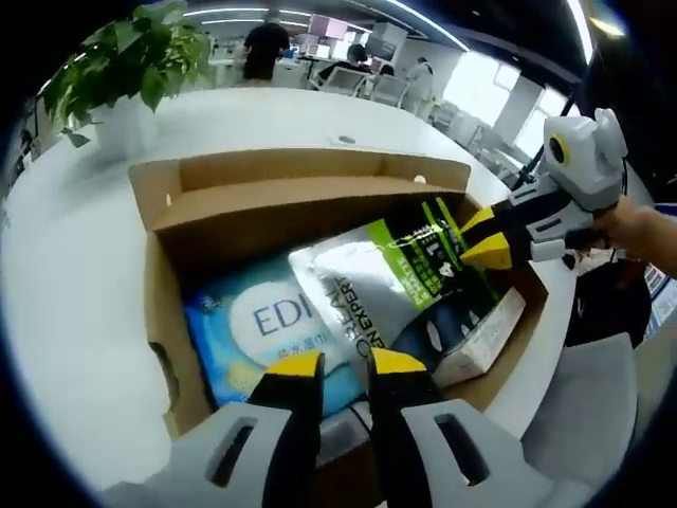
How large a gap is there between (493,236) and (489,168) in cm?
262.0

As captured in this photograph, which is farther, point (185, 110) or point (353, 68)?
point (353, 68)

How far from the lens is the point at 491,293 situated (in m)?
0.18

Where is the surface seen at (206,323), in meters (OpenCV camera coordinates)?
(-0.091, 0.046, 0.119)

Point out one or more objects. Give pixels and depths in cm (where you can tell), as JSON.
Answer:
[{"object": "open cardboard shoe box", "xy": [169, 212]}, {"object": "potted green plant", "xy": [127, 74]}, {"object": "blue wipes pack", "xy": [264, 328], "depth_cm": 12.8}, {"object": "small white carton", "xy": [481, 339], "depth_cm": 13.3}, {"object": "grey chair", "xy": [592, 413]}]

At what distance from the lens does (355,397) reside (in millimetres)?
121

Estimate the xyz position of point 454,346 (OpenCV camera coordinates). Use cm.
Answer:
(8.2, 7.2, 14.7)

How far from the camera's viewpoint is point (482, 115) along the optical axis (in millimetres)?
3604

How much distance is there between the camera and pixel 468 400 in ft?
0.32

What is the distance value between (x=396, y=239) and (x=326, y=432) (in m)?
0.15

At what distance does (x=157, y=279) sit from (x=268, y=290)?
0.247ft

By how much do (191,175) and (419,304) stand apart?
0.26 m

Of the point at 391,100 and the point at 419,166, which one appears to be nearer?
the point at 419,166

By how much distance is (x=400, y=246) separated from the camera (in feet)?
0.57

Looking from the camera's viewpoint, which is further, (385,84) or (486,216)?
(385,84)

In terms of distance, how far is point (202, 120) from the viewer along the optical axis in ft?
1.23

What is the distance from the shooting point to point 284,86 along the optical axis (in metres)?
2.17

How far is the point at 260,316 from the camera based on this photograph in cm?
13.1
